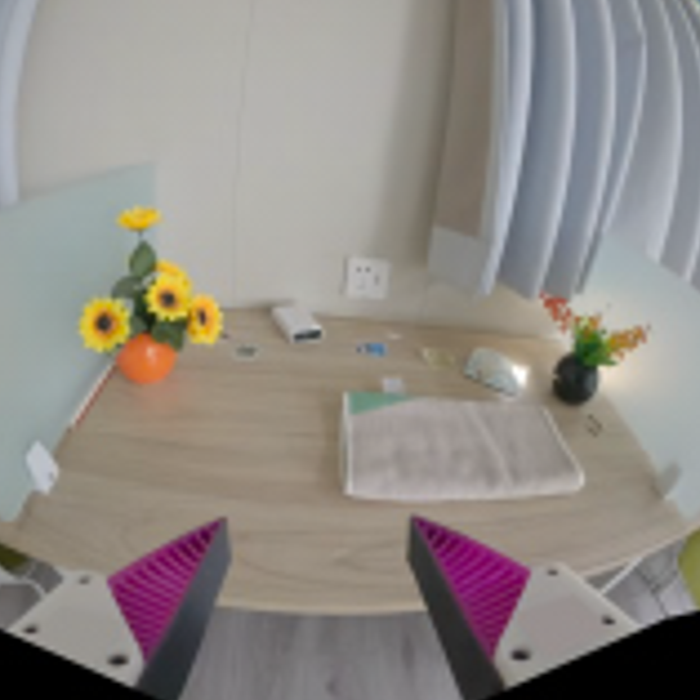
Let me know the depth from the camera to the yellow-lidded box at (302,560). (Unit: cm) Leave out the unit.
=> Can't see any yellow-lidded box.
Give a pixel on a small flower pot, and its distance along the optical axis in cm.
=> (581,350), 67.2 cm
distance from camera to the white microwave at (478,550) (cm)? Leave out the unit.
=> Not found.
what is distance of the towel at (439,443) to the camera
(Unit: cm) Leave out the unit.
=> 53.1
